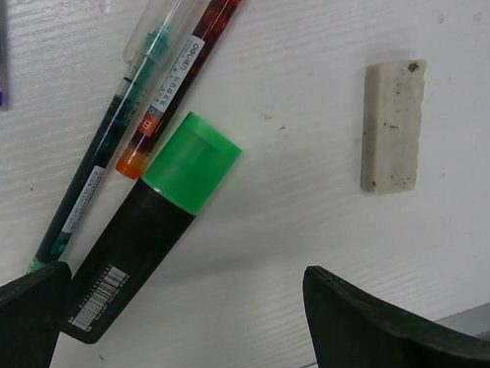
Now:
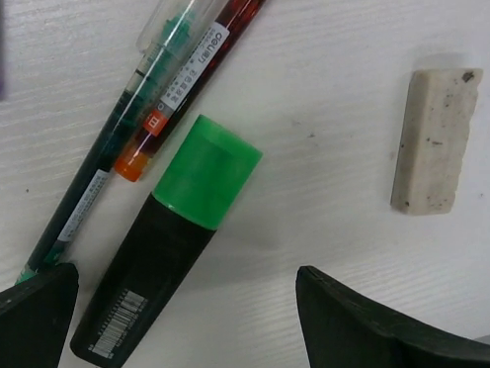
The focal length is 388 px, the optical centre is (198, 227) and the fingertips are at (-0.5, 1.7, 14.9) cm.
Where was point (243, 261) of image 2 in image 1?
[227, 246]
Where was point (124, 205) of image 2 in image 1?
[120, 197]
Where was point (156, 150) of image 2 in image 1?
[151, 149]
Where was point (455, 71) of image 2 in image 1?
[402, 63]
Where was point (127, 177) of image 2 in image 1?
[127, 175]
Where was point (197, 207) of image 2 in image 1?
[181, 192]
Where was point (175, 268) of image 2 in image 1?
[158, 246]
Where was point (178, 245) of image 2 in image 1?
[161, 225]
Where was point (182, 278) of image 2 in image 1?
[164, 255]
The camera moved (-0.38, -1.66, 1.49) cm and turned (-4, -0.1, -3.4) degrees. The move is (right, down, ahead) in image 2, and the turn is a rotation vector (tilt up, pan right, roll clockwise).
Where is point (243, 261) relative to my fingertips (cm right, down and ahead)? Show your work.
In image 1: (227, 246)
Lens distortion: small
Without the rotation = (227, 246) rotated by (4, 0.1, 3.4) degrees = (227, 221)
Parallax in y = 221 - 261 = -40 px
Pixels from centre = 221 - 227 = -6 px
Depth = (focal length * move down - pixels from centre * move ahead) / parallax = (388 * (-1.66) - (-6) * 1.49) / (-40) = (-644.08 - (-8.94)) / (-40) = -635.14 / (-40) = 15.9 cm
Right of the camera = (x - centre x) * depth / focal length = (243 - 198) * 15.9 / 388 = 1.8 cm
Down from the camera = (y - centre y) * depth / focal length = (261 - 227) * 15.9 / 388 = 1.4 cm
From the fingertips = (right, down, depth) - fingertips = (1.8, 1.4, 15.9) - (-0.5, 1.7, 14.9) = (2.3, -0.3, 1.0) cm
If I closed now, would that point be between the fingertips? maybe
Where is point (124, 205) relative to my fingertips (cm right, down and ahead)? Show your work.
In image 1: (120, 197)
Lens distortion: small
Without the rotation = (120, 197) rotated by (4, 0.1, 3.4) degrees = (123, 165)
Parallax in y = 165 - 205 = -40 px
Pixels from centre = 165 - 227 = -62 px
Depth = (focal length * move down - pixels from centre * move ahead) / parallax = (388 * (-1.66) - (-62) * 1.49) / (-40) = (-644.08 - (-92.38)) / (-40) = -551.7 / (-40) = 13.8 cm
Right of the camera = (x - centre x) * depth / focal length = (124 - 198) * 13.8 / 388 = -2.6 cm
Down from the camera = (y - centre y) * depth / focal length = (205 - 227) * 13.8 / 388 = -0.8 cm
From the fingertips = (right, down, depth) - fingertips = (-2.6, -0.8, 13.8) - (-0.5, 1.7, 14.9) = (-2.1, -2.5, -1.1) cm
If I closed now, would that point be between the fingertips? no
